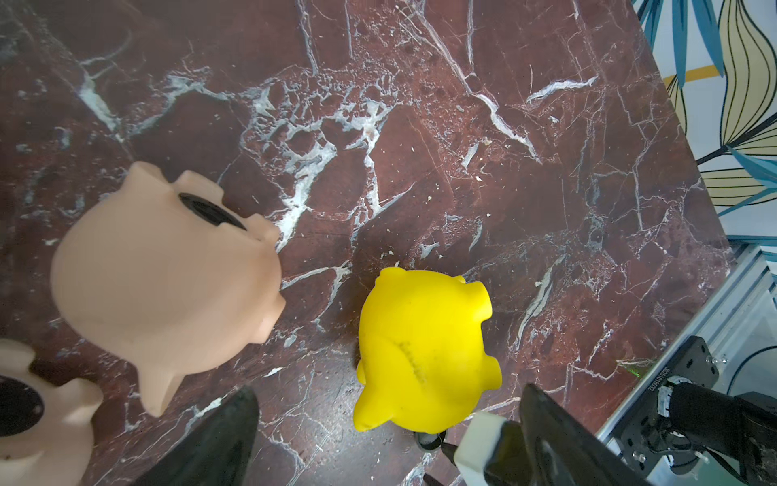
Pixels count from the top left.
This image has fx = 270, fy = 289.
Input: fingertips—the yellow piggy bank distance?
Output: 90 mm away.
